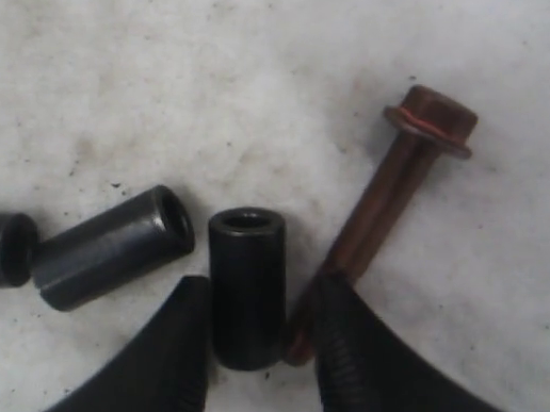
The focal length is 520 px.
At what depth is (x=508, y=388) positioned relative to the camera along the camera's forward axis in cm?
14.0

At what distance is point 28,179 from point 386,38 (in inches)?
3.64

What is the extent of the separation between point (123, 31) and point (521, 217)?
10.3 centimetres

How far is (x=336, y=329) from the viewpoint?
0.097 meters

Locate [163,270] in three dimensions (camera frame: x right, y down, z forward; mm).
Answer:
(-28, 16, 134)

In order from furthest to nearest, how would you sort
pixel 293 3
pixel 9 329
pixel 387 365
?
pixel 9 329 > pixel 293 3 > pixel 387 365

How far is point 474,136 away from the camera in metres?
0.122

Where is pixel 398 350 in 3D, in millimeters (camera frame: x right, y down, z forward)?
(20, 23, 86)

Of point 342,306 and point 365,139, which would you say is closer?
point 342,306

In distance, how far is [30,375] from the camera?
5.68 inches

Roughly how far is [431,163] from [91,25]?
0.083 meters

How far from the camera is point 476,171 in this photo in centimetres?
12.4

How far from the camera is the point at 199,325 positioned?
10.0cm

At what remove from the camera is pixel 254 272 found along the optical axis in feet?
0.370

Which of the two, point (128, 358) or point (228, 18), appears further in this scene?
point (228, 18)

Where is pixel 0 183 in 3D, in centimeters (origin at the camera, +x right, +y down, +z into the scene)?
(-6.8, -0.6, 12.9)

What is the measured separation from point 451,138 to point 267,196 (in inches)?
1.75

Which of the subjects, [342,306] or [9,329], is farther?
[9,329]

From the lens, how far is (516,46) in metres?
0.115

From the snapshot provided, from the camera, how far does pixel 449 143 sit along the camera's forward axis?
109mm

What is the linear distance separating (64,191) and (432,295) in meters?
0.095

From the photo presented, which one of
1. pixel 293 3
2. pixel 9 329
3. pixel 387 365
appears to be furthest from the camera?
pixel 9 329

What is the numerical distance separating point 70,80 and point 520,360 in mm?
131
